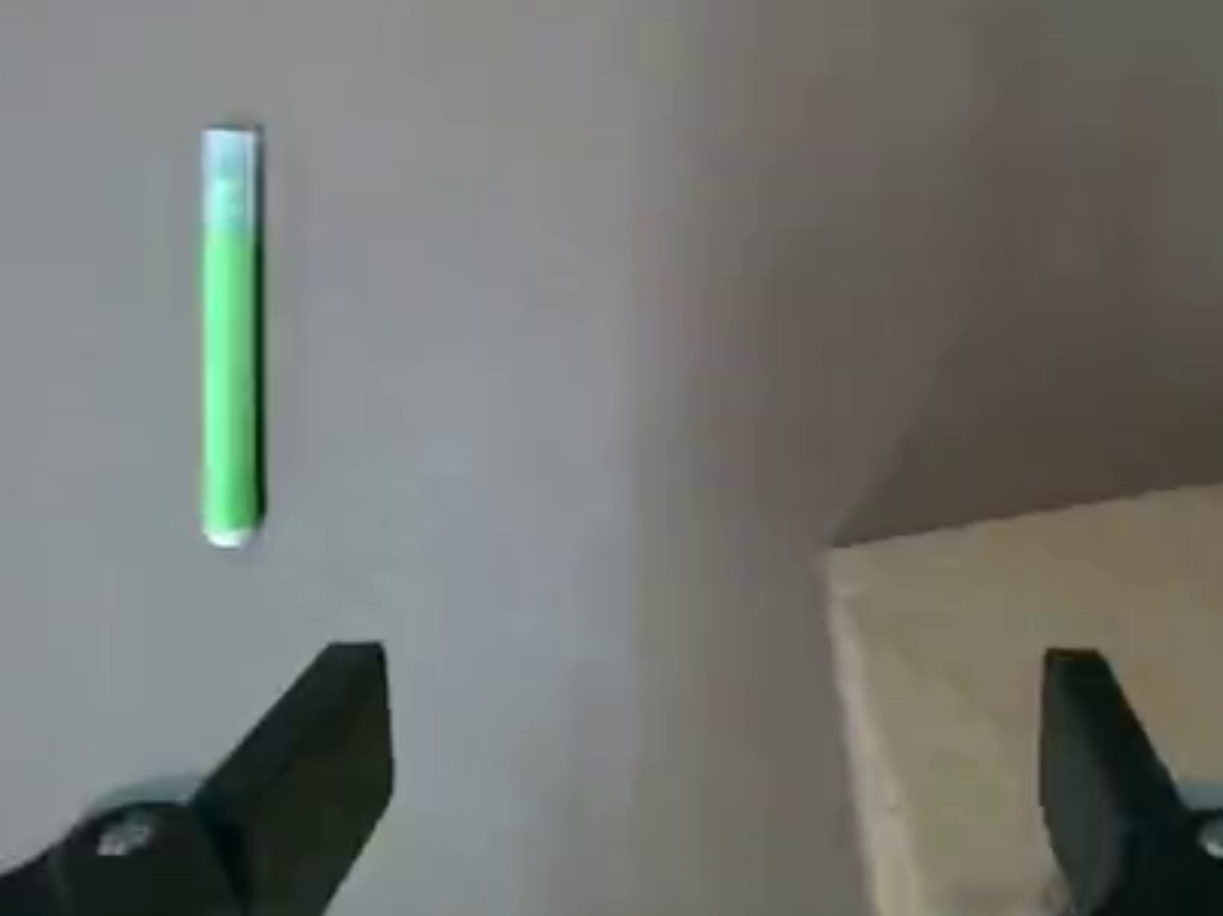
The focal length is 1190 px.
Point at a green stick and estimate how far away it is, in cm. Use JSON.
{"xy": [232, 336], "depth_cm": 36.5}
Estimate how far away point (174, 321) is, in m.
0.364
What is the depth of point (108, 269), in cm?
36.1
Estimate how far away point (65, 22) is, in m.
0.354
